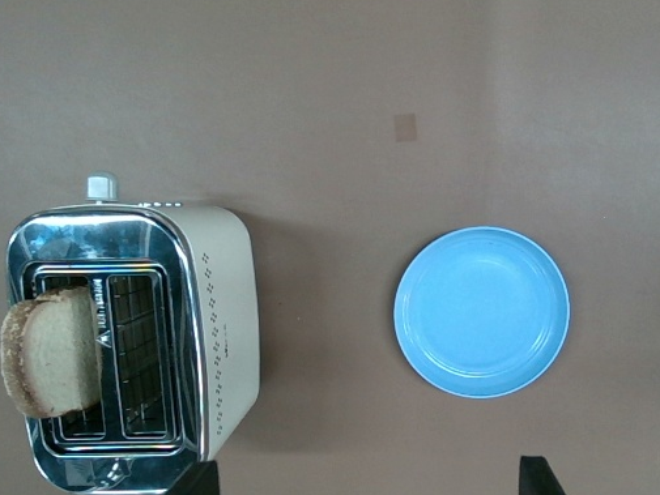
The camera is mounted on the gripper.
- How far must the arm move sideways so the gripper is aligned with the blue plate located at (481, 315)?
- right 3.9in
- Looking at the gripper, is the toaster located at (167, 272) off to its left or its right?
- left
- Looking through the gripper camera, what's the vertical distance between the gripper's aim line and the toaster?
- up 1.8in
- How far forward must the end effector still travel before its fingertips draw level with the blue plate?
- 16.7in
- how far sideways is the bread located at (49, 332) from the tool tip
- left 10.5in
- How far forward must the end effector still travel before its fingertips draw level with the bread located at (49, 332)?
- 8.9in
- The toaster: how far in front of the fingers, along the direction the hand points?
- 9.6in
